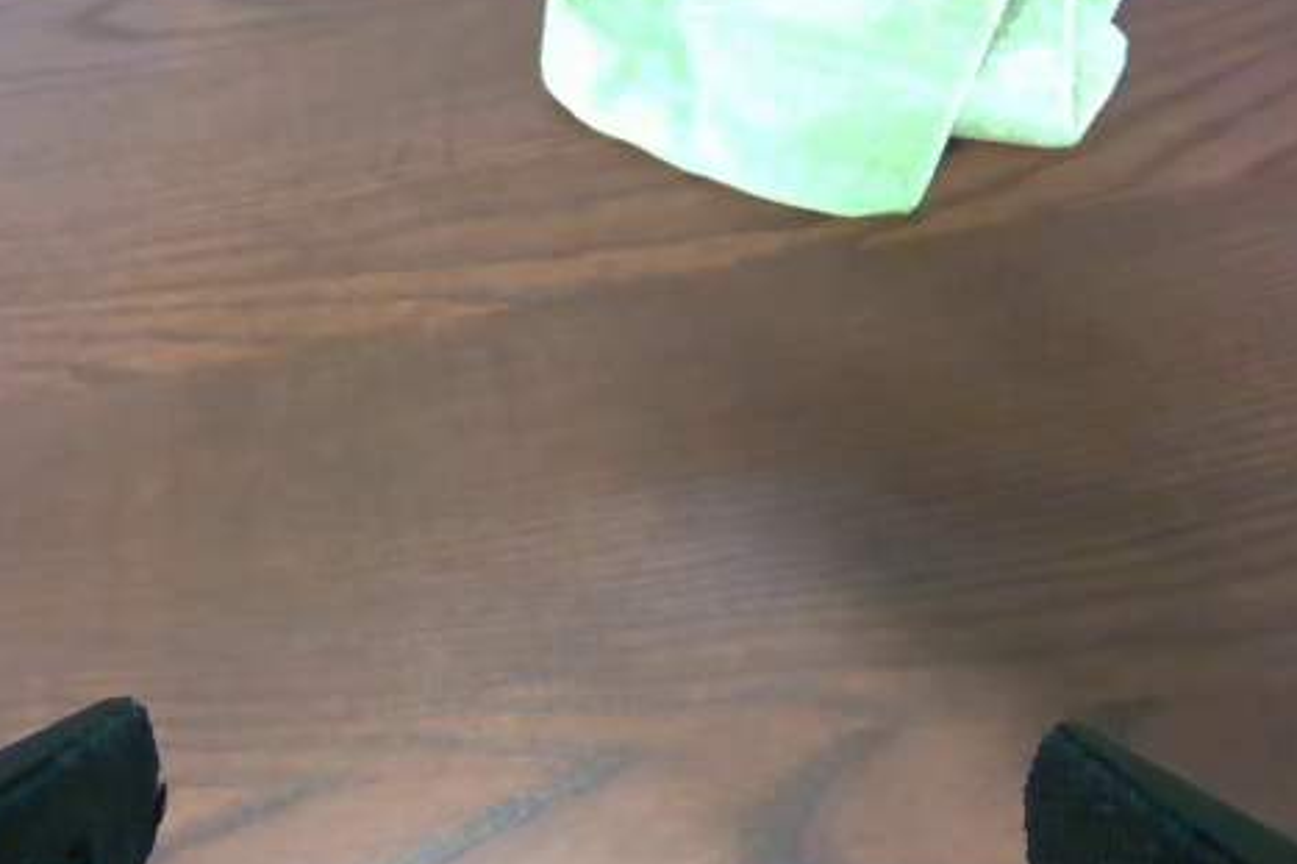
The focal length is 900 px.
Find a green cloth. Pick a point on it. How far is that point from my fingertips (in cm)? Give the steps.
Where the fingertips would meet: pixel (587, 788), depth: about 9.5 cm
Green cloth: pixel (784, 73), depth: about 36.1 cm
Ahead = object depth - fingertip depth = 36.1 - 9.5 = 26.6 cm
Right of the fingertips: about 7.9 cm
Down from the fingertips: about -18.9 cm
Total distance = sqrt(ahead^2 + right^2 + down^2) = sqrt(26.6^2 + 7.9^2 + (-18.9)^2) = 33.6 cm
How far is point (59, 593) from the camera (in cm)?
35.7
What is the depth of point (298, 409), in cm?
37.0
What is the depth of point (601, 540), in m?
0.322
